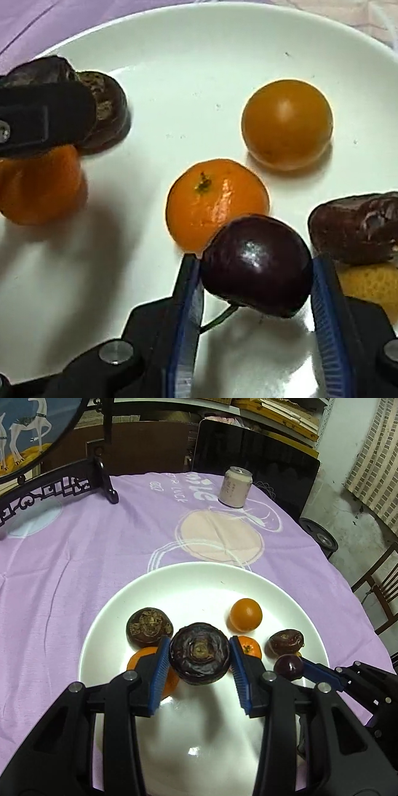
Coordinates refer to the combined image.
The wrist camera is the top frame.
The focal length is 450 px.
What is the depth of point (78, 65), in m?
0.226
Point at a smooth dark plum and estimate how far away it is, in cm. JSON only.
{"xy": [257, 267], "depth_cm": 11.2}
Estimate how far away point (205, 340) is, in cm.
15.0
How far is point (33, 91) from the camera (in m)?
0.108
